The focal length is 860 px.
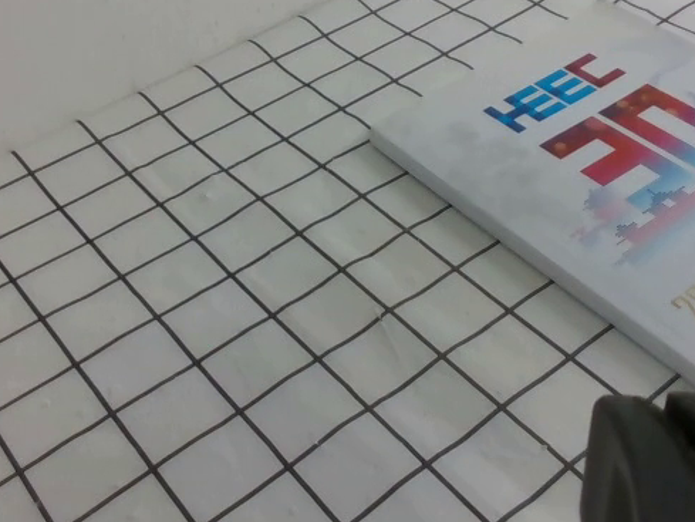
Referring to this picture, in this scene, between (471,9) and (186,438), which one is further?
(471,9)

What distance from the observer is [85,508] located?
1.279ft

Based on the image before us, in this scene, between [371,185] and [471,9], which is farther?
[471,9]

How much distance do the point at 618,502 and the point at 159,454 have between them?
0.337 m

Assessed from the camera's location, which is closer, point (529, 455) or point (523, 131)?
point (529, 455)

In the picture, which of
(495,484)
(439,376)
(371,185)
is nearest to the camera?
(495,484)

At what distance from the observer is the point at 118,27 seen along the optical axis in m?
0.568

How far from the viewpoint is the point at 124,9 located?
0.562 m

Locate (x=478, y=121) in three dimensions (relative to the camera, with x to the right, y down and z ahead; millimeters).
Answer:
(84, -89, 552)

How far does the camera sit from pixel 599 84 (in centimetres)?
57.0

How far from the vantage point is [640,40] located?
60.5 centimetres

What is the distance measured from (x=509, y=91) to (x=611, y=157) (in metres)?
0.089

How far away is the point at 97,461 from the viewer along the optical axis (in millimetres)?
406

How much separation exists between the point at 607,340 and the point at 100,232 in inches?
11.64

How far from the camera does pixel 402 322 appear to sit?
1.492 feet

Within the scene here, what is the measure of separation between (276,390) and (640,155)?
0.260 metres

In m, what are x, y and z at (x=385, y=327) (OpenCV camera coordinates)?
(0.020, 0.035, 0.453)

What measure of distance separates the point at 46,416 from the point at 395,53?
0.359 m

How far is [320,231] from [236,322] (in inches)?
3.17

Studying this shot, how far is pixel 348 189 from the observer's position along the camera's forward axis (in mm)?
530

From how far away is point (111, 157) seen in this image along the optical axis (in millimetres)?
565

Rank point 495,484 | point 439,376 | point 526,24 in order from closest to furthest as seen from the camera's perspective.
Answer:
point 495,484, point 439,376, point 526,24

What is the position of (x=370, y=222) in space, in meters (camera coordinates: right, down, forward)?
(0.014, -0.023, 0.509)
